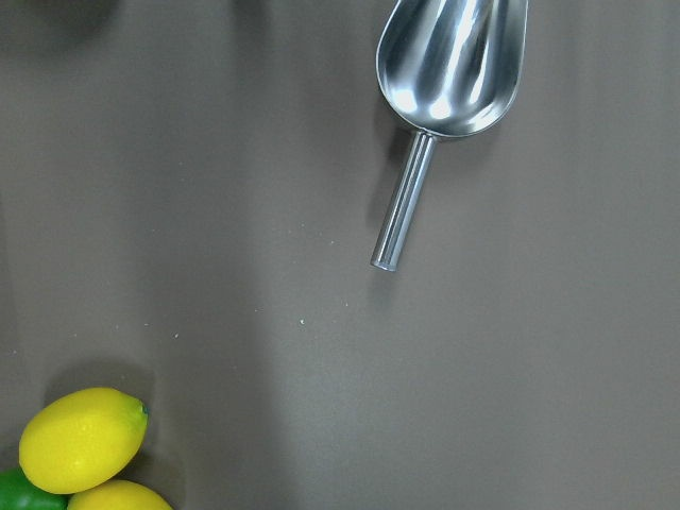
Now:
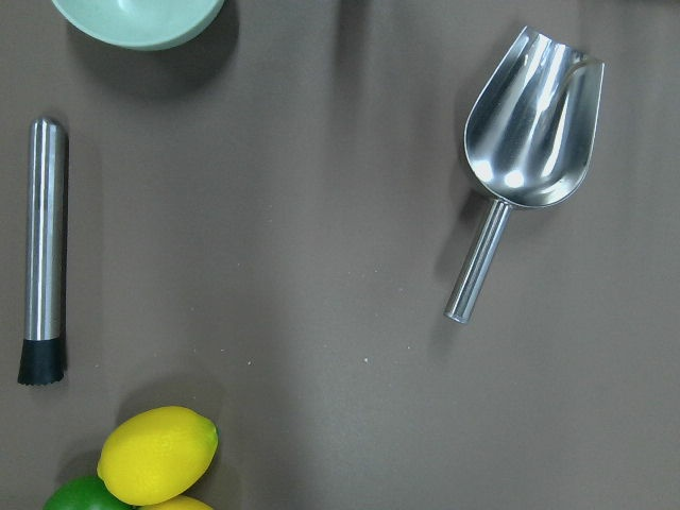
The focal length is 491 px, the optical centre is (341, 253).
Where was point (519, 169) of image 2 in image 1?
[444, 99]
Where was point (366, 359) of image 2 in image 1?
[301, 321]
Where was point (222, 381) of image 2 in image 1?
[150, 357]
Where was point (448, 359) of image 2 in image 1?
[390, 313]
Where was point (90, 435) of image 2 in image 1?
[17, 424]
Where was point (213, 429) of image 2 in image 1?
[138, 408]
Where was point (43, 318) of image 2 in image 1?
out of view
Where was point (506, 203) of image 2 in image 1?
[429, 135]
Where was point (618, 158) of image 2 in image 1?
[557, 79]
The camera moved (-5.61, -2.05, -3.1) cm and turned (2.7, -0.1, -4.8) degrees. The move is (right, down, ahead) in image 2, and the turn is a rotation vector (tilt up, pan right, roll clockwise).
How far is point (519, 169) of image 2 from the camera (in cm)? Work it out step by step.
Same point in image 1: (444, 99)
Lens distortion: small
Corrected for the turn = (444, 99) rotated by (-2.7, 0.1, 4.8) degrees = (455, 133)
Parallax in x = 455 − 519 = -64 px
Pixels from centre = 455 − 341 = 114 px
Depth = (focal length × move right − pixels from centre × move ahead) / parallax = (491 × (-5.61) − 114 × (-3.1)) / (-64) = (-2754.51 − (-353.4)) / (-64) = -2401.11 / (-64) = 37.5 cm
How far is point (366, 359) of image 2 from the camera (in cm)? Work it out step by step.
Same point in image 1: (301, 321)
Lens distortion: small
Corrected for the turn = (301, 321) rotated by (-2.7, 0.1, 4.8) degrees = (295, 341)
Parallax in x = 295 − 366 = -71 px
Pixels from centre = 295 − 341 = -46 px
Depth = (focal length × move right − pixels from centre × move ahead) / parallax = (491 × (-5.61) − (-46) × (-3.1)) / (-71) = (-2754.51 − 142.6) / (-71) = -2897.11 / (-71) = 40.8 cm
